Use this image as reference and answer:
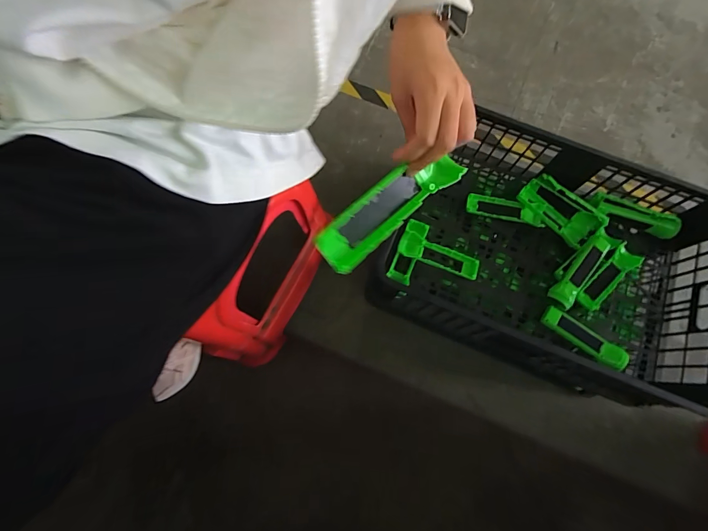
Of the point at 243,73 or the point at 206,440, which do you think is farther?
the point at 206,440

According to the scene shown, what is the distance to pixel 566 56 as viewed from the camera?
1.027m

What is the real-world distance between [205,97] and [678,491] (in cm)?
115.5

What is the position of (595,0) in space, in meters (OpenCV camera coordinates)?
(0.733, -0.803, 1.085)

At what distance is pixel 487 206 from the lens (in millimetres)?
766

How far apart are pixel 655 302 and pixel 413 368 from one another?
521 mm

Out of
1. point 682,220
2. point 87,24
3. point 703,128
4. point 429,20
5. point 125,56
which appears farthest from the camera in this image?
point 703,128

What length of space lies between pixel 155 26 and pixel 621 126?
1.187 meters

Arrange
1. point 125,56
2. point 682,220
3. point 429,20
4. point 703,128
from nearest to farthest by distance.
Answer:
point 125,56
point 429,20
point 682,220
point 703,128

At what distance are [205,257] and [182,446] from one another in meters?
0.755

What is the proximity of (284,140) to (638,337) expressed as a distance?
2.648ft

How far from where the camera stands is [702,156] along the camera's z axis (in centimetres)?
97.2

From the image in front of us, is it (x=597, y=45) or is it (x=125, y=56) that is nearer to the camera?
(x=125, y=56)

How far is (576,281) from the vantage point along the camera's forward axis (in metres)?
0.725

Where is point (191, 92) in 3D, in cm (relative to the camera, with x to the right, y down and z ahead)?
(-9.8, -10.4, 21.7)

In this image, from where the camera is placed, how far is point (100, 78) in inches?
8.03

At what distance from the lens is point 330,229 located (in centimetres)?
32.6

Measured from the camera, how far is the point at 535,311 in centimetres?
72.4

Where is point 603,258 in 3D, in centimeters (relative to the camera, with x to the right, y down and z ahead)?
(51.8, -1.6, 74.2)

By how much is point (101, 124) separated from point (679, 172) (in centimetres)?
125.9

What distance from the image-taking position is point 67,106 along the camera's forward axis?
0.681ft

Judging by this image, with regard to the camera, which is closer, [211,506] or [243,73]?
[243,73]

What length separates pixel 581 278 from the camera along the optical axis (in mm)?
725
